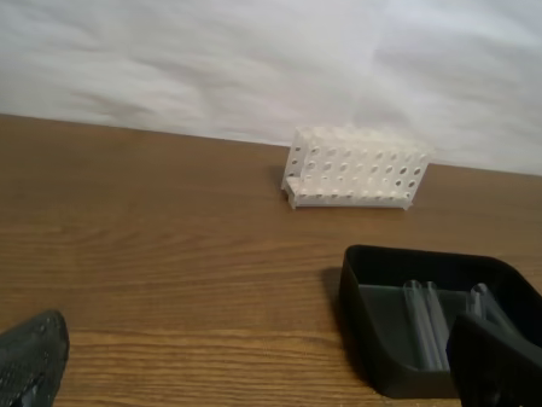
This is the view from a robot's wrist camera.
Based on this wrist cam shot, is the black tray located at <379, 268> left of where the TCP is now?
no
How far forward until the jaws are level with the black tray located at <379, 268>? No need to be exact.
approximately 10 in
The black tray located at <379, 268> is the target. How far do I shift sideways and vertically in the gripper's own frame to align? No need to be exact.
right 4 in / down 7 in
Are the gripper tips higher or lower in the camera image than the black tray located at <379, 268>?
lower
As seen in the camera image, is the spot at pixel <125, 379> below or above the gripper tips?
below
